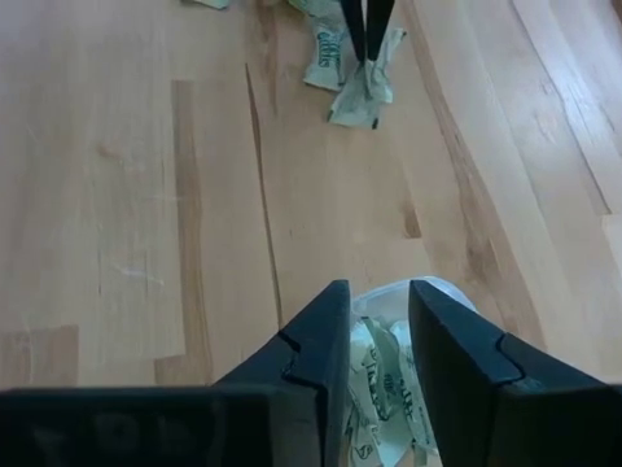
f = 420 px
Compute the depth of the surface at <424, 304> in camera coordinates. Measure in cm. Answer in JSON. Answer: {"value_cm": 9.1}
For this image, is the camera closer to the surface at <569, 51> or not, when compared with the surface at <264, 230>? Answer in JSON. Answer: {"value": false}
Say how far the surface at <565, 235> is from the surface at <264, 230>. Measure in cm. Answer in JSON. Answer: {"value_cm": 18.9}
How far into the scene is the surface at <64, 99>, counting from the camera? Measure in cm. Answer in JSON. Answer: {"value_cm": 23.5}
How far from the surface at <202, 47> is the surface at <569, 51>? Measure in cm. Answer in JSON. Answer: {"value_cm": 28.6}
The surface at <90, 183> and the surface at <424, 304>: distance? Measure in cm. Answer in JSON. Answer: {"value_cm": 19.1}
